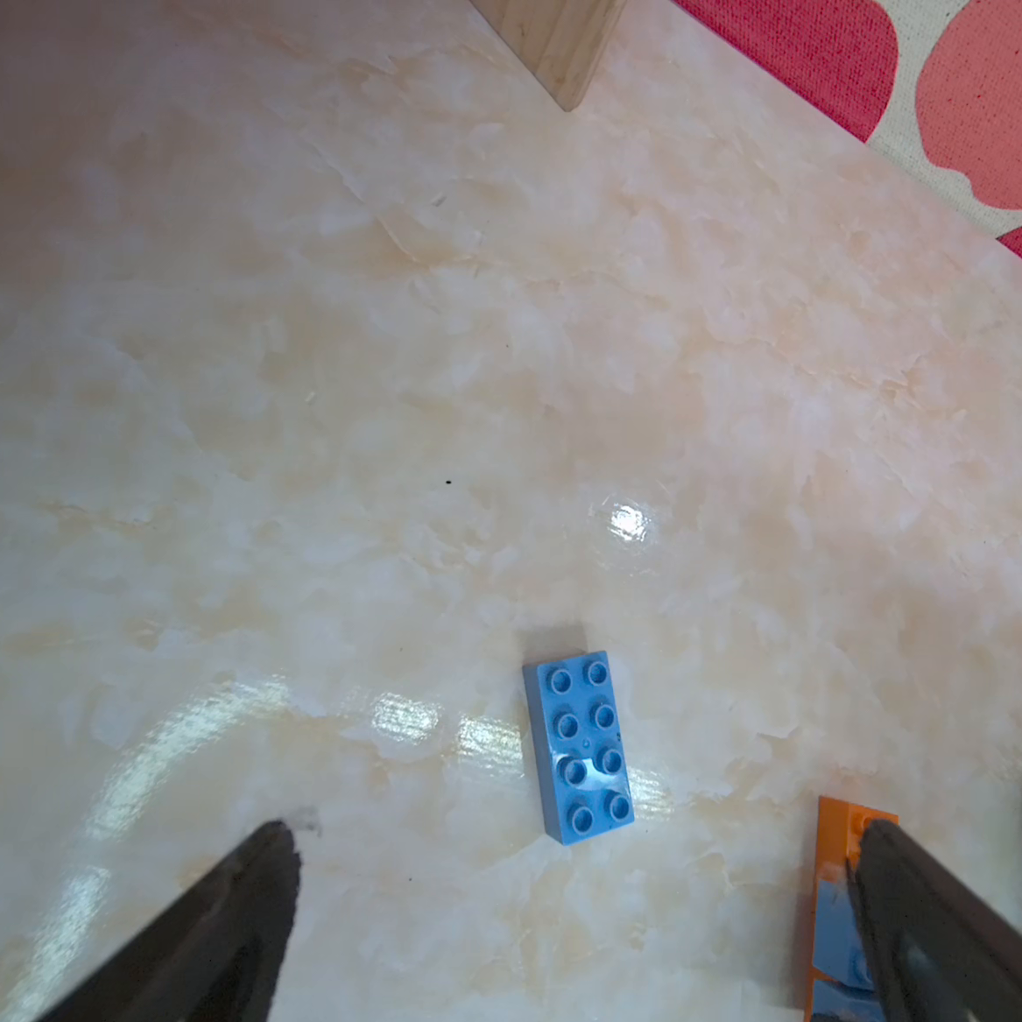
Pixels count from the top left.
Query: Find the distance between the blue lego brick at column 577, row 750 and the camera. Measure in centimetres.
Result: Around 23.1cm.
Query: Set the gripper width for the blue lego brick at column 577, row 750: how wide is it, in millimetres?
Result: I'd say 35mm.
